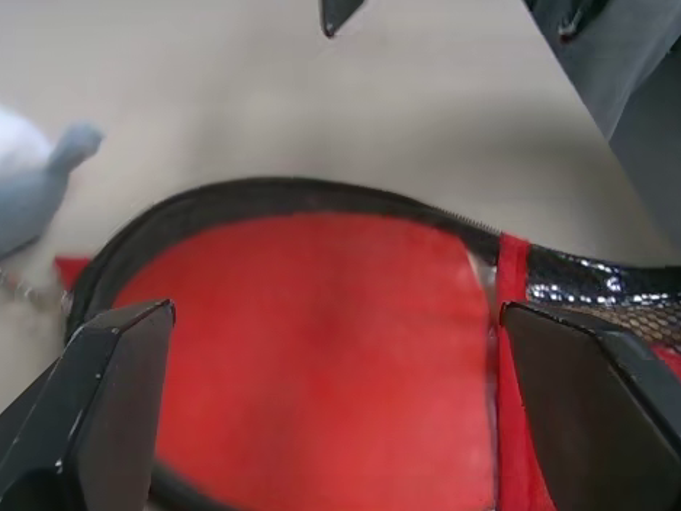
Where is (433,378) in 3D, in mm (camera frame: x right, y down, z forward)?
(32, 43, 202)

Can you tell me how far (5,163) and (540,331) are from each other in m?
0.209

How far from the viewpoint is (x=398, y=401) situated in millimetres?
194

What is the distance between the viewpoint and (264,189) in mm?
262

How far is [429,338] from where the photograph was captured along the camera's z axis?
216 mm

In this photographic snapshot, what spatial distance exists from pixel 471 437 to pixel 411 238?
0.095 meters

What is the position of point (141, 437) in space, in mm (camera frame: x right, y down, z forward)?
(-28, 26, 77)

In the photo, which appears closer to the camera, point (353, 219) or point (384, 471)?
point (384, 471)

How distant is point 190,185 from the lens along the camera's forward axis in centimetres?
27.9

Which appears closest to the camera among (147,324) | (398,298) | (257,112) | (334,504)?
(147,324)

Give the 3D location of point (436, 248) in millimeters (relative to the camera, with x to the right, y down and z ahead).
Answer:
(40, -3, 248)

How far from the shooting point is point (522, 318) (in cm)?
10.4

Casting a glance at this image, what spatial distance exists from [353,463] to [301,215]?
0.392 feet

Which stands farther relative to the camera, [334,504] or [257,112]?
[257,112]

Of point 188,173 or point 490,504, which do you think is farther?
point 188,173

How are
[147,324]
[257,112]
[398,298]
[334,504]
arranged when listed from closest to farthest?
[147,324], [334,504], [398,298], [257,112]

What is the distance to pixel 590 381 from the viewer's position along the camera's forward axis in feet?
0.259

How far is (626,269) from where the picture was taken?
0.782 feet

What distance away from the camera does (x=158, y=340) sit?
9.1 centimetres

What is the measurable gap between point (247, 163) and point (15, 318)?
5.36 inches

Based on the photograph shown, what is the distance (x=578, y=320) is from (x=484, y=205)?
7.52 inches

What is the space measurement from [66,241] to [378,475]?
164mm

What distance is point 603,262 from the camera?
24.0cm
